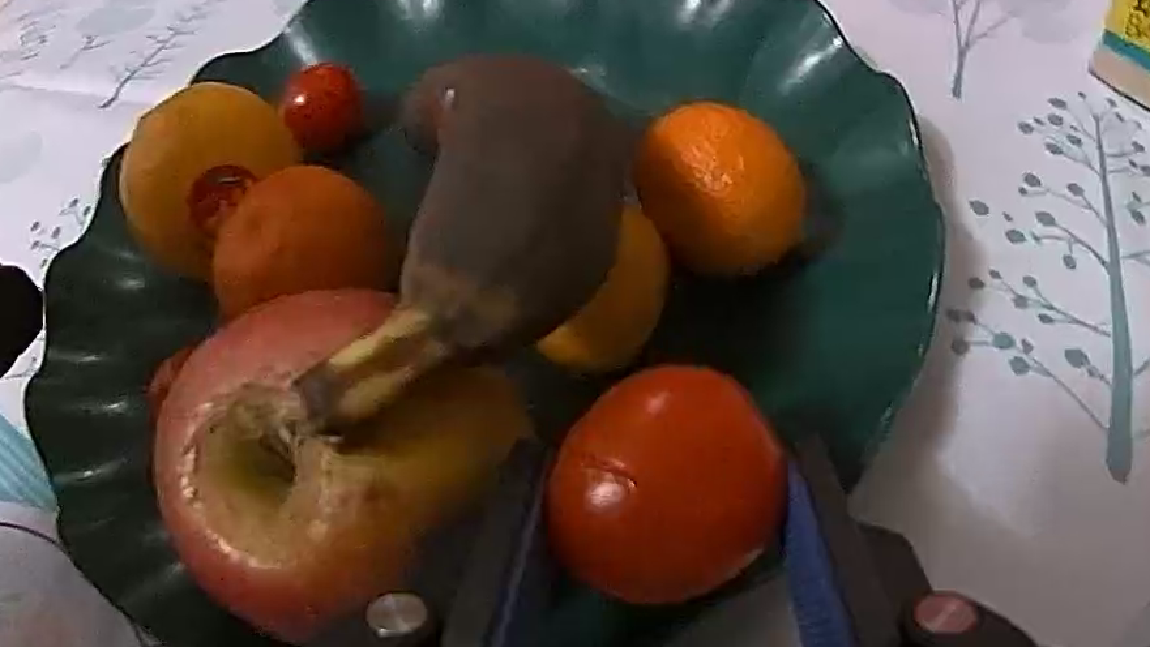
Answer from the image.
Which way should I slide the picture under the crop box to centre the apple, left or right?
right
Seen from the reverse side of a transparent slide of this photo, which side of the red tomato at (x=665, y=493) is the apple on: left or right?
right
